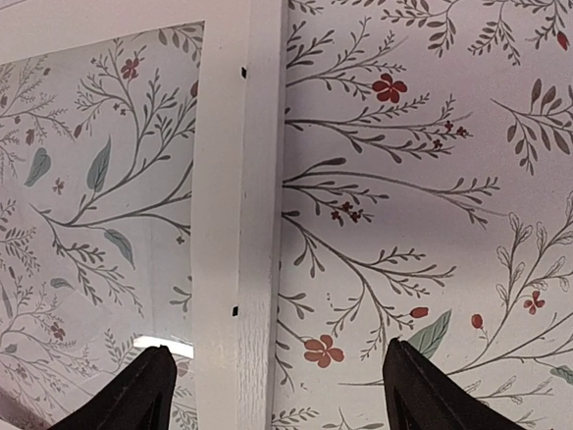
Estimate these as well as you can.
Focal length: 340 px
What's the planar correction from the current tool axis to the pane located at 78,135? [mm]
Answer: 119 mm to the left / 43 mm up
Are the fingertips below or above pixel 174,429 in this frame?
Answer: above
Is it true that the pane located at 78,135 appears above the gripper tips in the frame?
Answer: yes
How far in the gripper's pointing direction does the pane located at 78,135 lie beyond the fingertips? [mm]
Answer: about 114 mm
